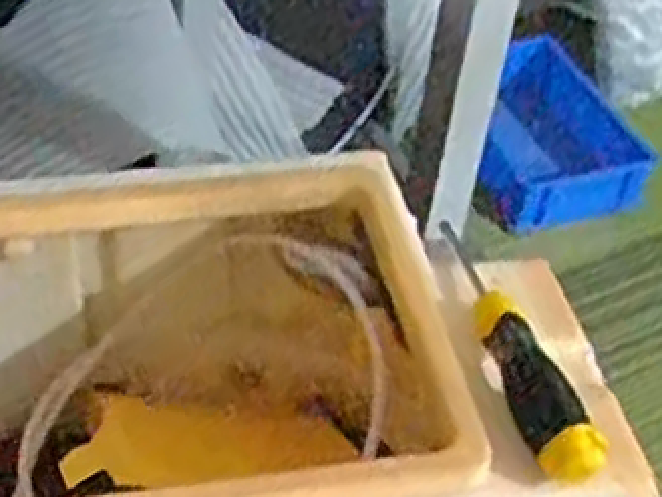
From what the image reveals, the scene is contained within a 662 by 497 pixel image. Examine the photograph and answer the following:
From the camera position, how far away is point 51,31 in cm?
113.7

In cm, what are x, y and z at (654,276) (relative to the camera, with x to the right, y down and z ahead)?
(42.2, 3.7, 162.3)

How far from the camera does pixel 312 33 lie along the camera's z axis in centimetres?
145.8

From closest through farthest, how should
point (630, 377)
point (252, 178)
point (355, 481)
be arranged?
1. point (355, 481)
2. point (252, 178)
3. point (630, 377)

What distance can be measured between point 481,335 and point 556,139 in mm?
1017

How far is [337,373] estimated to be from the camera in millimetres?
747

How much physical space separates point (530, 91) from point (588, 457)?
1112 millimetres

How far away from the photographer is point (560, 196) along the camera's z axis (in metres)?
1.56

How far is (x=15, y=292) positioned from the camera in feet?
2.26

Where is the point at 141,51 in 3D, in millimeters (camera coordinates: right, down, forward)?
(-179, -187, 1190)

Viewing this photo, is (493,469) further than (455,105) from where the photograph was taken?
No

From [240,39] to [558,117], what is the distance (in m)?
0.43

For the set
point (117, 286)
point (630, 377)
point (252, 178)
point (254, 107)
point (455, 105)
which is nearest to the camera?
point (252, 178)

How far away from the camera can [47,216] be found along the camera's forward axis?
0.62 meters

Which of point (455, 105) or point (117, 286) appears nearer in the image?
point (117, 286)

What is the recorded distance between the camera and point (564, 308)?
1.970 feet

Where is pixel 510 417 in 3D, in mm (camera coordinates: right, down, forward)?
(77, 73, 537)

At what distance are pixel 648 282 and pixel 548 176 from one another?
21.0 centimetres

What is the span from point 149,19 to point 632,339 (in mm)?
813

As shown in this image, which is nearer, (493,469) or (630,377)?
(493,469)

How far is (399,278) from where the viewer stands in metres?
0.59

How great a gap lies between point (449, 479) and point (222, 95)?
90.8 cm

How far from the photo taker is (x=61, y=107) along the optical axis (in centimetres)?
116.4
